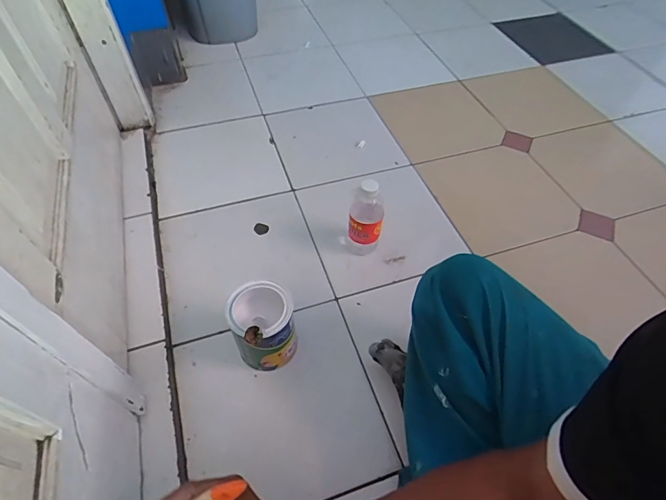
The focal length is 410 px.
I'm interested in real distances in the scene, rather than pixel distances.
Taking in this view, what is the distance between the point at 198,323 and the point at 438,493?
50.4 centimetres

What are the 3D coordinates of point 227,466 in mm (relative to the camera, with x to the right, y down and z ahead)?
(-155, 320, 608)

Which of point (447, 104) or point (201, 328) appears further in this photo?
point (447, 104)

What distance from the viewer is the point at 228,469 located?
60.6cm

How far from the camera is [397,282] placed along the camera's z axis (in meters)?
0.808

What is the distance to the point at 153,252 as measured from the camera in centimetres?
80.4

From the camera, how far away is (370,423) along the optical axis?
64.9cm

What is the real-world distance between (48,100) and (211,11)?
3.038ft

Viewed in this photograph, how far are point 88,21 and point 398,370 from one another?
91.9 centimetres

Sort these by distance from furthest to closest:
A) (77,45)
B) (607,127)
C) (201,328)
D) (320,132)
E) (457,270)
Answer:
(607,127) > (320,132) > (77,45) > (201,328) > (457,270)

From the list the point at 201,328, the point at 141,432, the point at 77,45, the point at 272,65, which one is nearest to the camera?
the point at 141,432

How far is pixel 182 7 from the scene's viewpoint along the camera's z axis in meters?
1.387

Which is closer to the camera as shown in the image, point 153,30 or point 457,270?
point 457,270

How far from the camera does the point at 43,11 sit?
2.371 feet

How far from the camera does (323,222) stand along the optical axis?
90.5 cm

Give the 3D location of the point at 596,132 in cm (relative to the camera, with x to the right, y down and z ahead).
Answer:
(74.5, -33.2, 116.4)

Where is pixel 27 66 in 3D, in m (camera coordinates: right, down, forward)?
(-0.433, -0.260, 0.584)

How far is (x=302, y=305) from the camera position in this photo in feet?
2.541

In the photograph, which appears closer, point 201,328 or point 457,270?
point 457,270

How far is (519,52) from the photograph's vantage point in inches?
66.57

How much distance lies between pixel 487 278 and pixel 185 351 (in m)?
0.501

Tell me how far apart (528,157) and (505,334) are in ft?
2.451

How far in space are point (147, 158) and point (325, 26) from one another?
954 mm
